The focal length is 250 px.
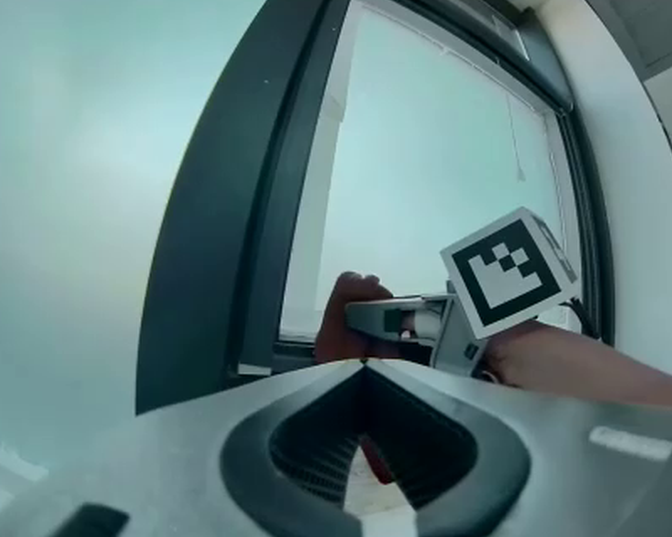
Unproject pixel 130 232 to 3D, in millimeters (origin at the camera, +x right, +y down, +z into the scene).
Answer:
(-250, -38, 265)

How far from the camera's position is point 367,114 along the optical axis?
1.321 feet

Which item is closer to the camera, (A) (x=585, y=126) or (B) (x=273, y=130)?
(B) (x=273, y=130)

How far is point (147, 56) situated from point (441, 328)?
1.752 ft

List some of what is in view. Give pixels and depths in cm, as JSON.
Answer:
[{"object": "cloth", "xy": [336, 329], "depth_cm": 24.7}]

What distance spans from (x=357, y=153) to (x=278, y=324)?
293 mm

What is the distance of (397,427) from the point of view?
89 mm

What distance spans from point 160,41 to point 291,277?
0.444 meters

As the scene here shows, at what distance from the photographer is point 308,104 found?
279 mm

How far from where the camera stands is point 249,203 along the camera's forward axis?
224 mm

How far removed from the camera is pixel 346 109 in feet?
1.283

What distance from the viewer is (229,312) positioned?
21.3cm

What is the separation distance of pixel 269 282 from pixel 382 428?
0.601 feet

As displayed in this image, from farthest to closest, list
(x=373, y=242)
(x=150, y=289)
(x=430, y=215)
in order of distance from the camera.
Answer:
(x=430, y=215) → (x=373, y=242) → (x=150, y=289)

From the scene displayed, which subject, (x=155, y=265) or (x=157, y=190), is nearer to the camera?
(x=155, y=265)

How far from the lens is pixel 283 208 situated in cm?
26.2

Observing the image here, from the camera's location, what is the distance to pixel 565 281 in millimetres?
115

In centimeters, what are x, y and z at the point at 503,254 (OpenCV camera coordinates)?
(10.2, -0.7, 13.7)
